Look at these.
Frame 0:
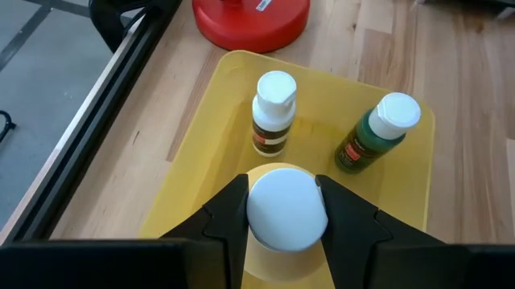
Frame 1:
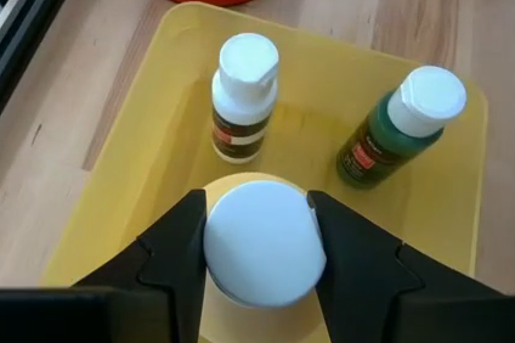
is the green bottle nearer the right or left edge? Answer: right
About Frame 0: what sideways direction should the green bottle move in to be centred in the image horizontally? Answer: left
